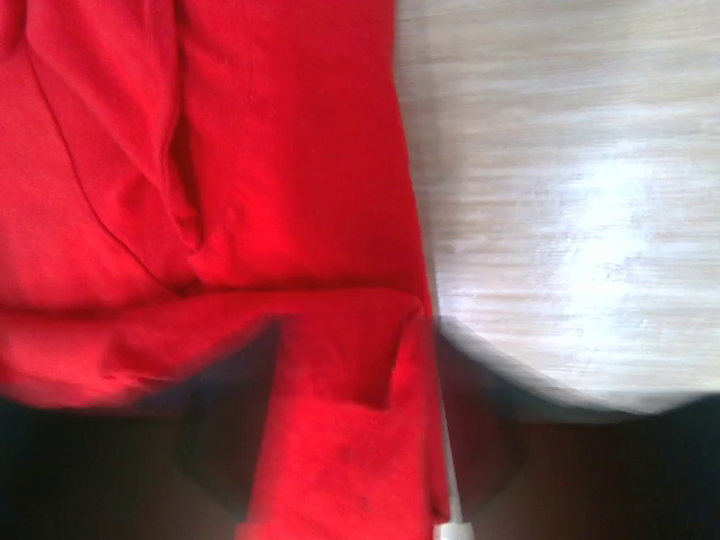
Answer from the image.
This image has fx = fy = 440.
further back: the point at (x=167, y=434) or the point at (x=470, y=279) ... The point at (x=470, y=279).
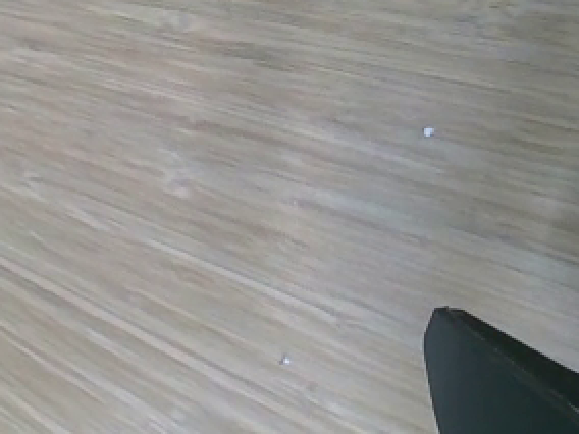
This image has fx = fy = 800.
further back: the point at (x=445, y=296) or the point at (x=9, y=402) ... The point at (x=9, y=402).
